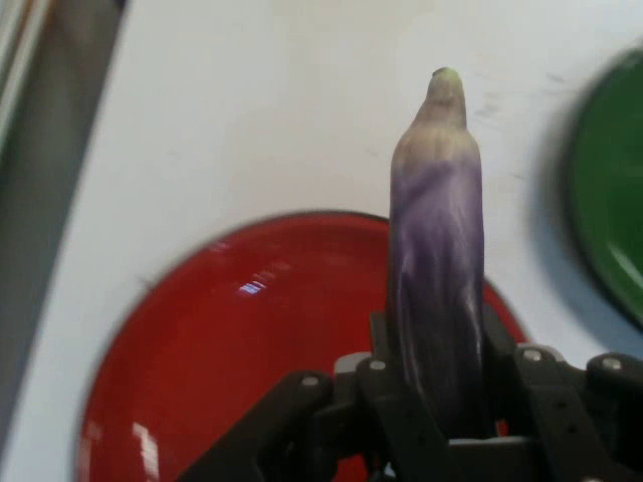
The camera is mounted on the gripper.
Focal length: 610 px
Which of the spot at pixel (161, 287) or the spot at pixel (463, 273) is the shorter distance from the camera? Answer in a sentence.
The spot at pixel (161, 287) and the spot at pixel (463, 273) differ in depth, and the closer of them is the spot at pixel (463, 273).
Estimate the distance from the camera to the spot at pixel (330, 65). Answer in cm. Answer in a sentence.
In camera coordinates, the spot at pixel (330, 65) has a depth of 43.6 centimeters.
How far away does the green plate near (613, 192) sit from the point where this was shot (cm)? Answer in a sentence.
The camera is separated from the green plate near (613, 192) by 37.4 centimeters.
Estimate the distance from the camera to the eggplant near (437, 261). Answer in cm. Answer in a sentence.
Looking through the camera, the eggplant near (437, 261) is about 15.2 centimeters away.
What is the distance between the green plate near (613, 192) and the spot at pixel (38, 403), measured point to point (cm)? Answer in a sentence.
The 3D distance between the green plate near (613, 192) and the spot at pixel (38, 403) comes to 37.6 centimeters.
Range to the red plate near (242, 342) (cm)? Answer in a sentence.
From the lens, the red plate near (242, 342) is about 37.4 centimeters away.
